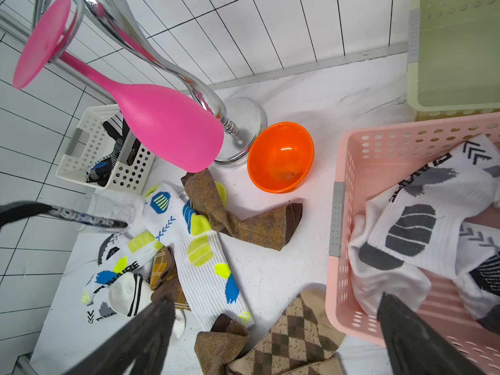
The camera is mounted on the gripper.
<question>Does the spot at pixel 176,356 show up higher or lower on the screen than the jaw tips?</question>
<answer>lower</answer>
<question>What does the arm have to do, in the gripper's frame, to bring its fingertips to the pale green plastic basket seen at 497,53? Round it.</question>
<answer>right by 0.31m; up by 0.11m; forward by 0.28m</answer>
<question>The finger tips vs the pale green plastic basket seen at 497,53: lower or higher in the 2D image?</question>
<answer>lower</answer>
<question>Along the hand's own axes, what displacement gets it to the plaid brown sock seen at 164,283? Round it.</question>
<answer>left by 0.20m; down by 0.22m; forward by 0.19m</answer>
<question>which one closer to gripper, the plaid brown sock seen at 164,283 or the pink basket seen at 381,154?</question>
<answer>the pink basket</answer>
